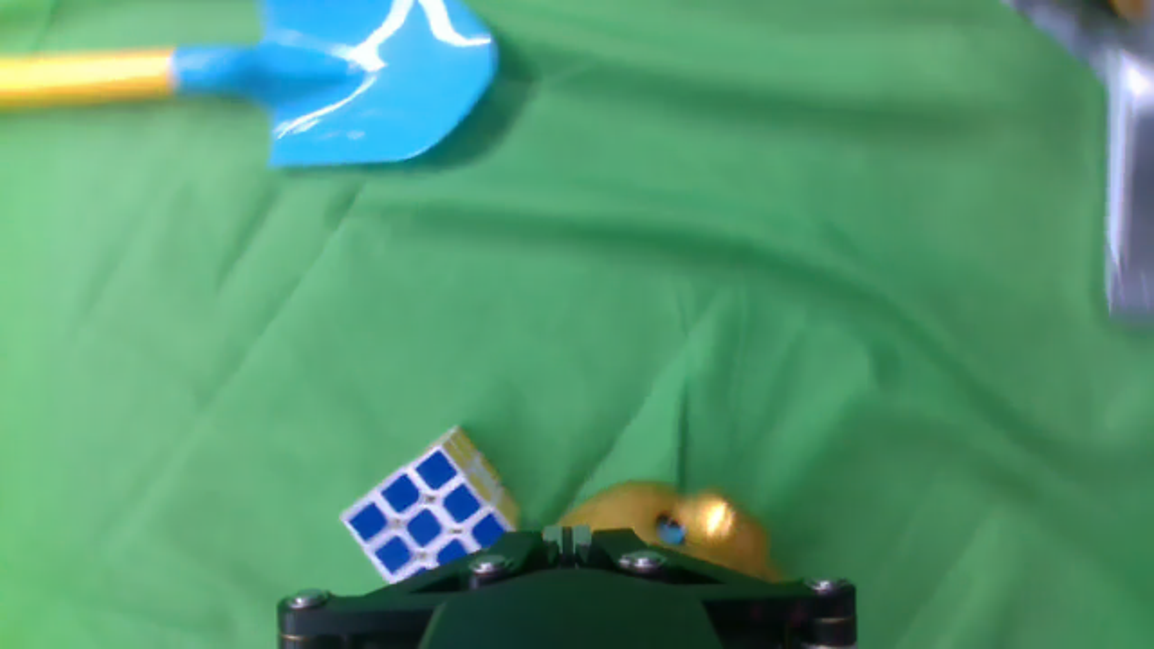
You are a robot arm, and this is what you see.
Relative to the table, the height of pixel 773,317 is 0.000 meters.
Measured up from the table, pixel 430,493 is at 0.056 meters.
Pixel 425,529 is 0.058 meters above the table.
